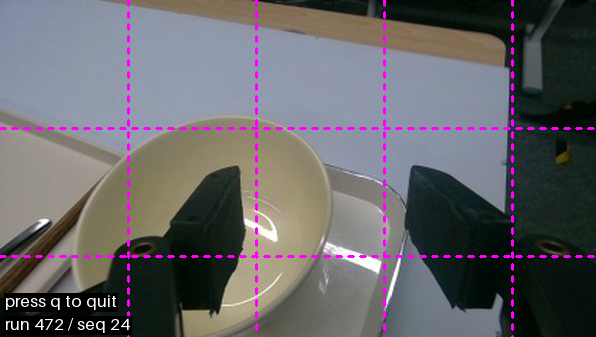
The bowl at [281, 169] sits 185 mm from the camera.
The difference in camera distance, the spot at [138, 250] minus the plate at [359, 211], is -149 mm.
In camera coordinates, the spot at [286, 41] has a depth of 353 mm.
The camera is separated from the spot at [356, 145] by 253 mm.
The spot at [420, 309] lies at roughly 176 mm from the camera.
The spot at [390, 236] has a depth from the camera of 203 mm.
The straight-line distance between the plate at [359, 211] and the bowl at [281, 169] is 68 mm.
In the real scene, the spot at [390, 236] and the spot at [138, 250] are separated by 169 mm, point to point.
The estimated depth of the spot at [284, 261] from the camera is 197 mm.
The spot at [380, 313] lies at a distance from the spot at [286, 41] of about 300 mm.
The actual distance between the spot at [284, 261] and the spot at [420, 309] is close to 85 mm.
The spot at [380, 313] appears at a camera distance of 165 mm.
